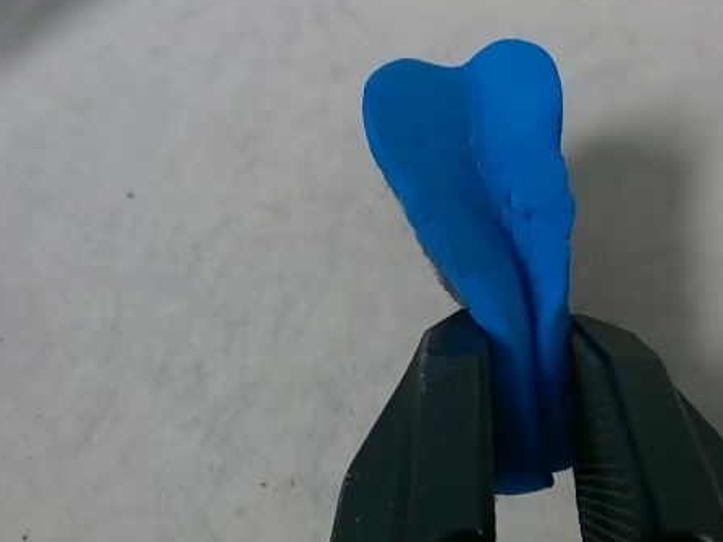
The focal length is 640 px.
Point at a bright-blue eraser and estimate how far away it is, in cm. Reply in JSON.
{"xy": [484, 224], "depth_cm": 9.2}
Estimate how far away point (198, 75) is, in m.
0.178
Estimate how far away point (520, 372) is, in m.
0.086
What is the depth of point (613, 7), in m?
0.154
